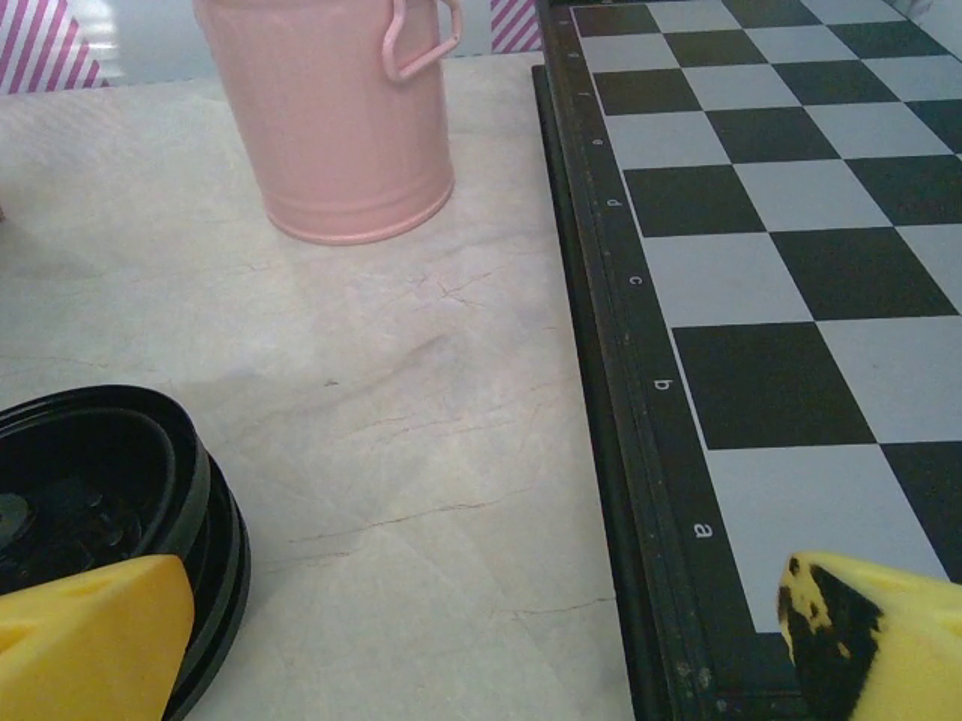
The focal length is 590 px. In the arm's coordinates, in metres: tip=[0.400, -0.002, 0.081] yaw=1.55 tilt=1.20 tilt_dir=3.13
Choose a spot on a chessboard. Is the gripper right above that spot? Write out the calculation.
Chessboard: pixel (756, 161)
Going straight down, the gripper lands at: (492, 694)
Offset right in the picture ≈ 0.102 m
Offset up in the picture ≈ 0.162 m
Picture right, in the arm's axes = (cos(yaw), sin(yaw)) = (cos(1.55), sin(1.55)) = (0.021, 1.000)
Picture up, in the arm's axes = (-sin(yaw), cos(yaw)) = (-1.000, 0.021)
Move = offset right × picture right + offset up × picture up = 0.102 × (0.021, 1.000) + 0.162 × (-1.000, 0.021) = (-0.160, 0.105) m
New position = tip + move = (0.400, -0.002) + (-0.160, 0.105) = (0.240, 0.103) m
Distance to move = √((-0.160)² + 0.105²) = 0.191 m
Lined up (within 0.02 m)? 0.191 ≥ 0.02, so no
